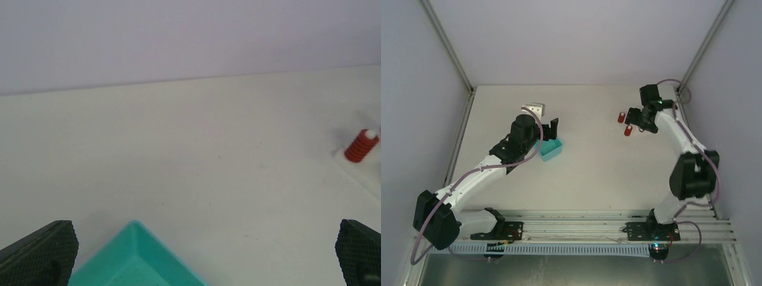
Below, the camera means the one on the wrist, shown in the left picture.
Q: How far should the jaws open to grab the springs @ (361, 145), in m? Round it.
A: Something like 0.03 meters.
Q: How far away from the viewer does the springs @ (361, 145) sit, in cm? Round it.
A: Looks like 43 centimeters.
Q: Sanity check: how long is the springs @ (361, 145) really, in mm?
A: 51 millimeters.
